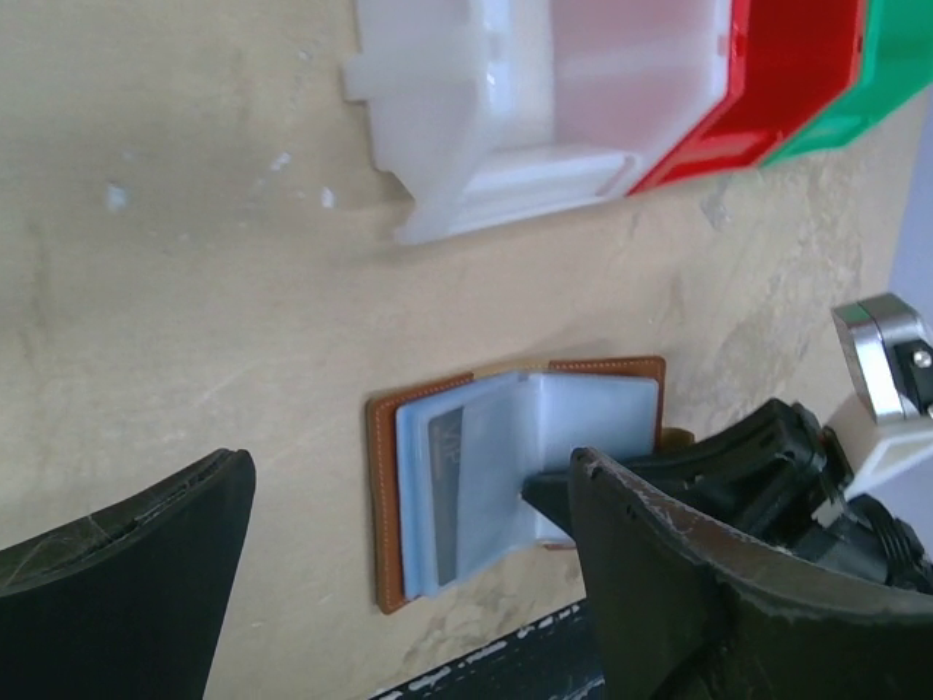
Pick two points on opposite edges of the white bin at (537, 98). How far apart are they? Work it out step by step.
Real size ≈ 12.7 cm
Opposite edges: (371, 121), (699, 121)
Apparent size = 699 − 371 = 328 px
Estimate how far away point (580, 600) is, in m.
0.393
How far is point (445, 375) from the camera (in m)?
0.282
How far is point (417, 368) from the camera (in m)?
0.271
